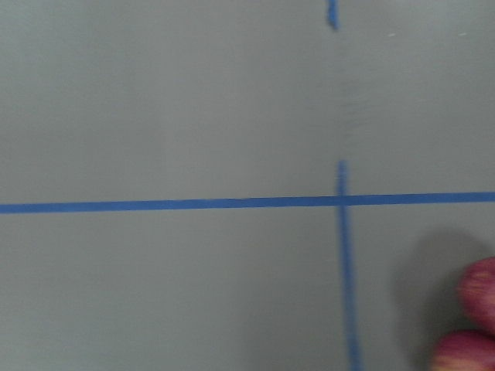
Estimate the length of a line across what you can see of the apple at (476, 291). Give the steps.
True size ≈ 5.1 cm
Edges: (476, 262), (476, 323)
Size in the image = 323 - 262 = 61 px
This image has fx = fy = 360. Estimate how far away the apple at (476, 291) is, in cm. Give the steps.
Depth = focal length × true size / size in the image = 360 × 5.1 / 61 = 30.1 cm
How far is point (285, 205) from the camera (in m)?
0.36
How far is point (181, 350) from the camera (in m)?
0.37
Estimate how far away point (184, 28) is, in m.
0.37
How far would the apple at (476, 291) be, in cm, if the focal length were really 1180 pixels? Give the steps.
Depth = focal length × true size / size in the image = 1180 × 5.1 / 61 = 98.7 cm
